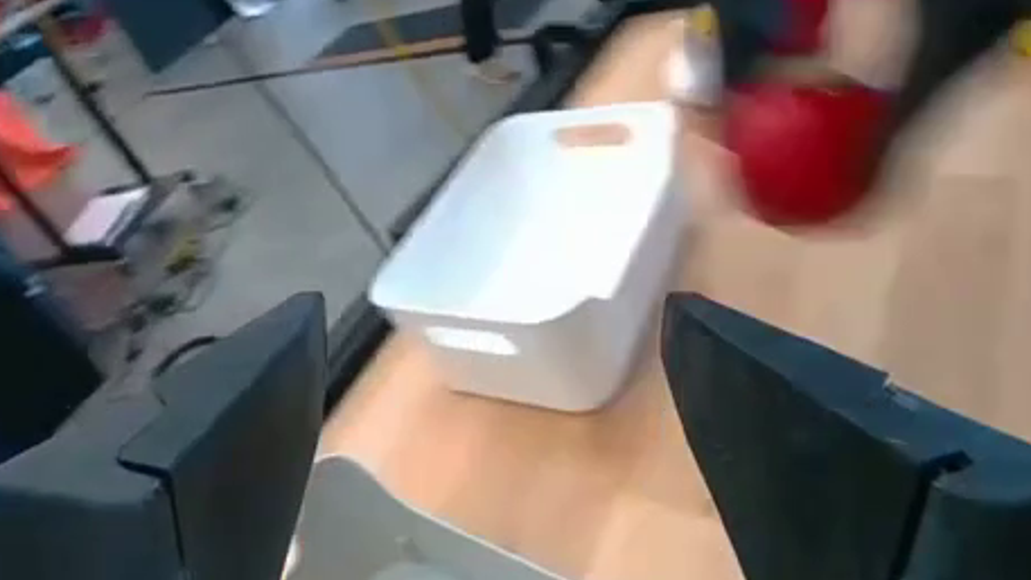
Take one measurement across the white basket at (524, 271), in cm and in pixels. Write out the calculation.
Actual size: about 21.1 cm
Opposite edges: (472, 391), (599, 106)
Size in pixels = sqrt((599 - 472)^2 + (391 - 106)^2) = 312 px
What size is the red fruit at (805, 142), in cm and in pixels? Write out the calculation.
Actual size: about 5.3 cm
Opposite edges: (803, 222), (807, 85)
Size in pixels = sqrt((807 - 803)^2 + (222 - 85)^2) = 137 px
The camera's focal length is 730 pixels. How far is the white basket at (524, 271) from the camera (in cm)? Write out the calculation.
Depth = focal length * actual size / size in pixels = 730 * 21.1 / 312 = 49.4 cm
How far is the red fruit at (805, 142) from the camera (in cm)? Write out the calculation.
Depth = focal length * actual size / size in pixels = 730 * 5.3 / 137 = 28.2 cm
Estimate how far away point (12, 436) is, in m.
2.253
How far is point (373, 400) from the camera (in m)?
0.487
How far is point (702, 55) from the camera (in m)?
0.585
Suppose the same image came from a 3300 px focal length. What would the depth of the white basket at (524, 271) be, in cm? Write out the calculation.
Depth = focal length * actual size / size in pixels = 3300 * 21.1 / 312 = 223.2 cm
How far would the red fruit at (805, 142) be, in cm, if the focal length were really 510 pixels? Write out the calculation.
Depth = focal length * actual size / size in pixels = 510 * 5.3 / 137 = 19.7 cm
